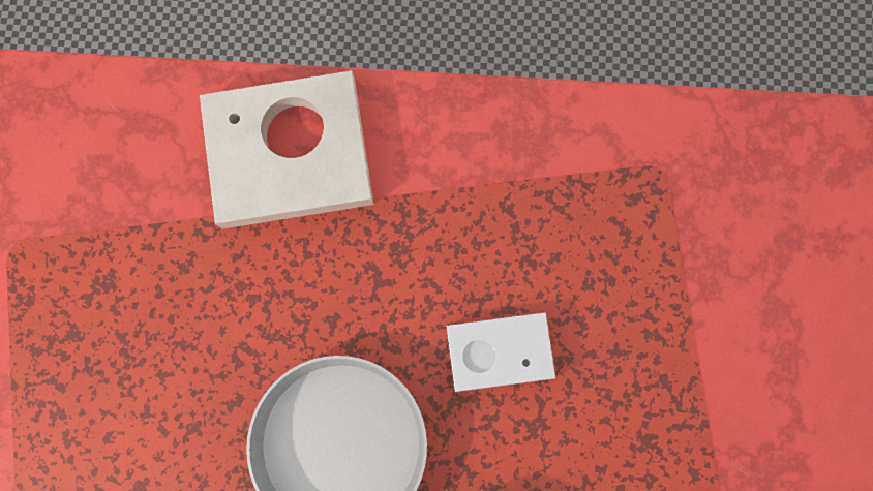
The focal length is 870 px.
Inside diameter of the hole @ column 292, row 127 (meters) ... 0.041
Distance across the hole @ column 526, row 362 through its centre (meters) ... 0.005
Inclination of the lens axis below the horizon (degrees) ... 81
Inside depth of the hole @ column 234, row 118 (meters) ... 0.014
